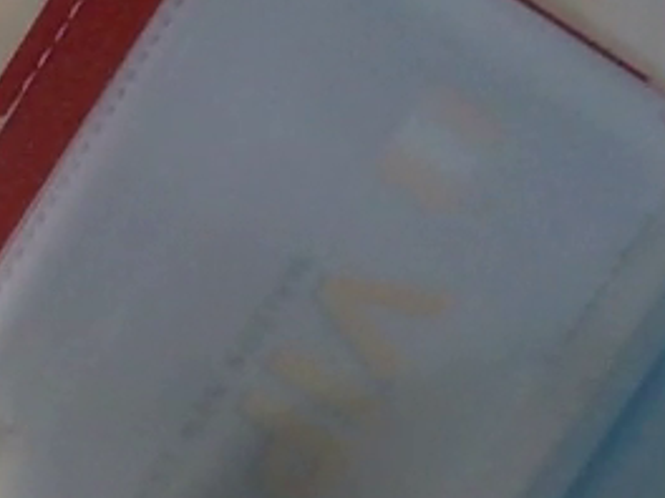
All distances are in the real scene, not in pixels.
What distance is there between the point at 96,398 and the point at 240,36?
4.0 centimetres

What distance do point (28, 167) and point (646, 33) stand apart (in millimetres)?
69

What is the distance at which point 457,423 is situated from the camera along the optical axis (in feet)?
0.347

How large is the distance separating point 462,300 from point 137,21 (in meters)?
0.045

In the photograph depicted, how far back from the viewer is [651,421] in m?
0.109

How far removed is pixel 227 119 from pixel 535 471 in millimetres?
48

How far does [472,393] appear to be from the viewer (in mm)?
106

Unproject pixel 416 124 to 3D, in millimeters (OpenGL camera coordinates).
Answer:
(8, 13, -104)

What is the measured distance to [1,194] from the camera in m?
0.101

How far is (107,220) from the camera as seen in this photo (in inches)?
3.94

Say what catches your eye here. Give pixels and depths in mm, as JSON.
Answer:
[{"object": "wallet", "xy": [311, 179], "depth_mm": 102}]

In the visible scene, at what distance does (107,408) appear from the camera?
10.1 centimetres

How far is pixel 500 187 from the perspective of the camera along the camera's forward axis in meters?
0.106

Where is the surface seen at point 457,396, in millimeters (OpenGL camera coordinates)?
(12, -15, -106)

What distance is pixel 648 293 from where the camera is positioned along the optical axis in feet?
0.357
